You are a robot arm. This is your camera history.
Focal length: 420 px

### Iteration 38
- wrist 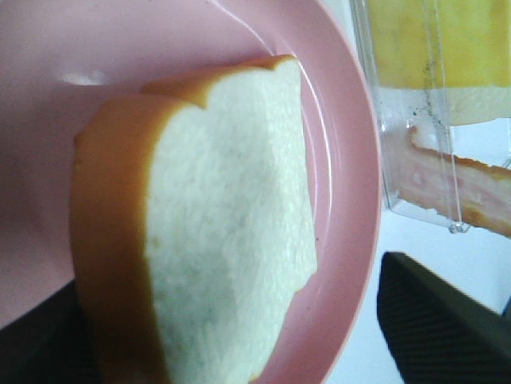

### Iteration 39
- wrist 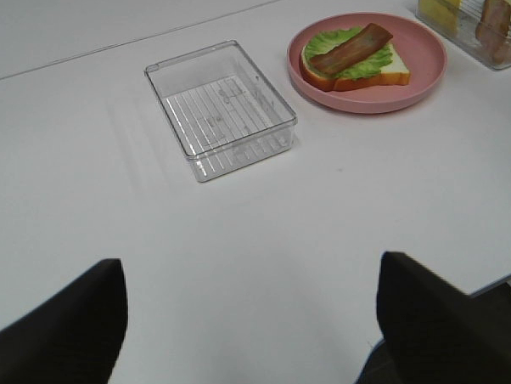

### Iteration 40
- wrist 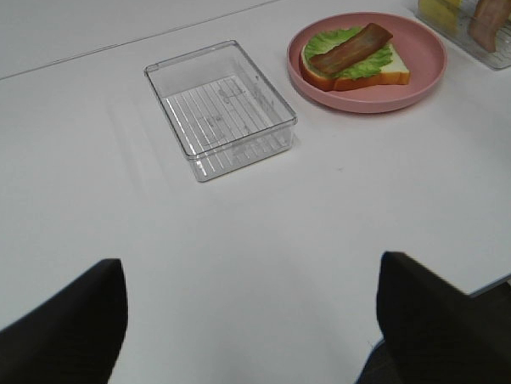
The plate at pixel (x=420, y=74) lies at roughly 56 centimeters from the camera.
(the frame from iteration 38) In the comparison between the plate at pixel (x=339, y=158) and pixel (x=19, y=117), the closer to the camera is pixel (x=19, y=117).
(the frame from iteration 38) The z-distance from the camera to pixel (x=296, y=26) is 19 centimeters.
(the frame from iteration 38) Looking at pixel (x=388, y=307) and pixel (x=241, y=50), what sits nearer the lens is pixel (x=388, y=307).
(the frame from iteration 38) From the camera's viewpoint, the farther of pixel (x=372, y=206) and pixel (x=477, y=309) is pixel (x=372, y=206).
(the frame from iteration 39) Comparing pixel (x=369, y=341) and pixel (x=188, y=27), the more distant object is pixel (x=188, y=27).
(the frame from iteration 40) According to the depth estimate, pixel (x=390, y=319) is 11 centimeters from the camera.
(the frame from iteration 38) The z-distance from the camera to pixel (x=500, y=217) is 24 centimeters.
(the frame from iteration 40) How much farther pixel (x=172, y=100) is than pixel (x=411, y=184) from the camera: 12 centimeters.
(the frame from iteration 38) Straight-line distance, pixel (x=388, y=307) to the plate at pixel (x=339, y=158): 13 centimeters.
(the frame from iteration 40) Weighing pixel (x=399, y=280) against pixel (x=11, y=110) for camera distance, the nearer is pixel (x=399, y=280).
